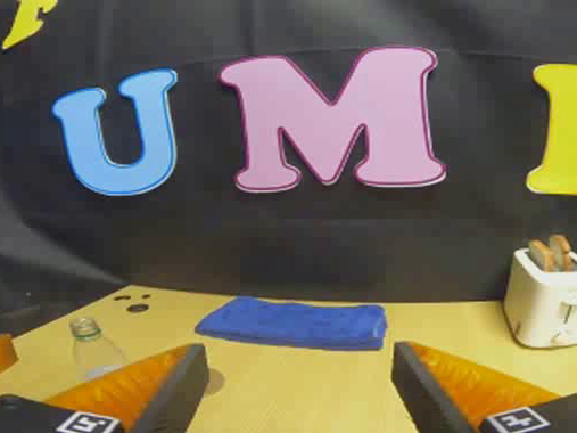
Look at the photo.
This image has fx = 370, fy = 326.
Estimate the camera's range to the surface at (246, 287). Around 78.8 centimetres.
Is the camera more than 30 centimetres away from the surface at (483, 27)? Yep
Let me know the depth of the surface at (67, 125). I'd estimate 74.7 centimetres.
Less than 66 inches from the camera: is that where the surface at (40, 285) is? Yep
